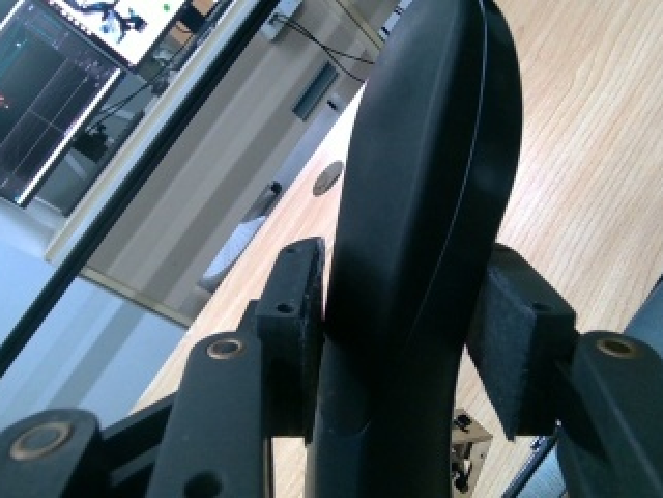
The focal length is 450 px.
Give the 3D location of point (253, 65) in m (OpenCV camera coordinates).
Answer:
(-0.256, -0.608, 1.498)

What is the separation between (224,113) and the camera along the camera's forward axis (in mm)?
1493

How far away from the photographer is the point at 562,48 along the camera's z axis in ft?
1.088

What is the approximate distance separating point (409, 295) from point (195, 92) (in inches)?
45.45

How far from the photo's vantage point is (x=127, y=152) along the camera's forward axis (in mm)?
1373

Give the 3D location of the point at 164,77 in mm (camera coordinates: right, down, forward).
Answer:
(-636, -653, 1734)

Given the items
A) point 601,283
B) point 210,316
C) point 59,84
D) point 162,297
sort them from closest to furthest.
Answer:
1. point 601,283
2. point 210,316
3. point 162,297
4. point 59,84

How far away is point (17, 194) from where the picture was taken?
5.342 ft

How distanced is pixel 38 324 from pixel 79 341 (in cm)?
34.3

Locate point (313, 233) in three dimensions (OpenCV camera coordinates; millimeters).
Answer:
(-18, -16, 466)

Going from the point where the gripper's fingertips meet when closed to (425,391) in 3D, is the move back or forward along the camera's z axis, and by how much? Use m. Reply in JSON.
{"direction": "back", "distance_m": 0.028}

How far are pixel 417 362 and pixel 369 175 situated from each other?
0.122 ft

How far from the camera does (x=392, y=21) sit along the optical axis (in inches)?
63.39

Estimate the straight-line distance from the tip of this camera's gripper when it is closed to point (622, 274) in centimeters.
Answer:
15.9

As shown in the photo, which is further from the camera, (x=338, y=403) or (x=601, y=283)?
(x=601, y=283)

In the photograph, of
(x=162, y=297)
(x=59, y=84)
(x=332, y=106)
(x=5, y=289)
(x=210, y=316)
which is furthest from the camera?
(x=332, y=106)

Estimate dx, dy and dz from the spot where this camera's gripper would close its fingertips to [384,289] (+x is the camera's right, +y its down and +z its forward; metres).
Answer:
(-0.004, 0.000, -0.031)

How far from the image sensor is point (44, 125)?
162.7cm

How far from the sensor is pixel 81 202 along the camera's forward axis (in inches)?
56.42

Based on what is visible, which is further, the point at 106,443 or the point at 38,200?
the point at 38,200

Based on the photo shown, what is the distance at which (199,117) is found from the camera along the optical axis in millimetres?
1464

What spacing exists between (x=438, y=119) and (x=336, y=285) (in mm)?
39

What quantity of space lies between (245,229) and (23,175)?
0.832 metres

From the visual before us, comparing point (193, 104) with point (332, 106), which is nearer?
point (193, 104)

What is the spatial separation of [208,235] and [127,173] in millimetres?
469

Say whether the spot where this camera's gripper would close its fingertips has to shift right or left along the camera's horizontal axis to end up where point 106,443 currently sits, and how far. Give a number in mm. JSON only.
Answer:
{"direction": "left", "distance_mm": 45}

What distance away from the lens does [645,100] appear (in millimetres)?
252
